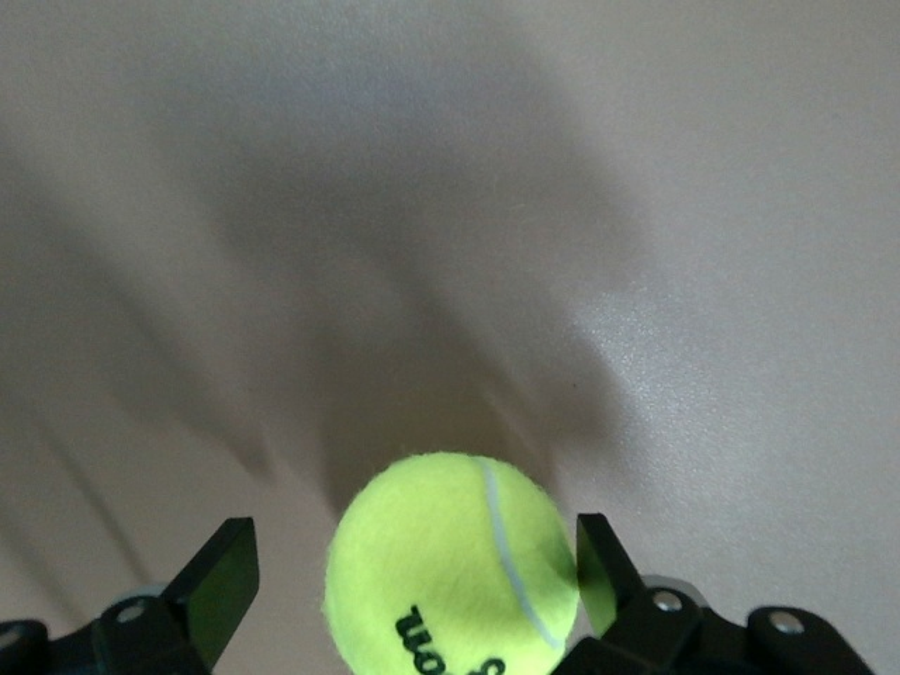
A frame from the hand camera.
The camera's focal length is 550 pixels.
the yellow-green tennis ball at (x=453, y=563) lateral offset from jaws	right: 1 centimetre
